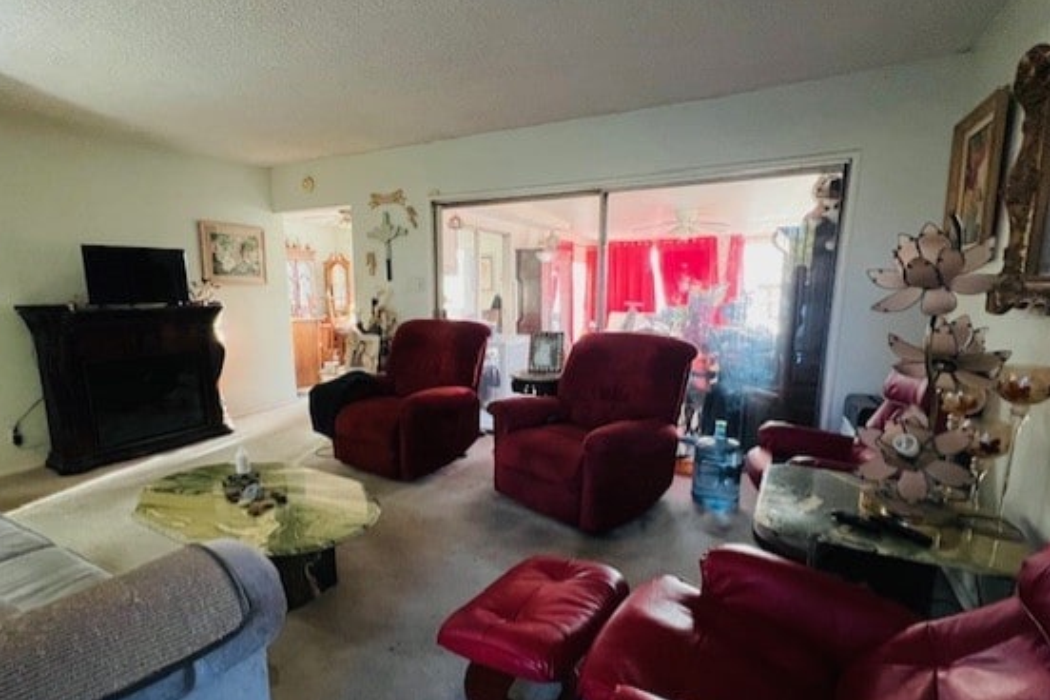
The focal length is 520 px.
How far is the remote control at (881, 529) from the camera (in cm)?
160.2
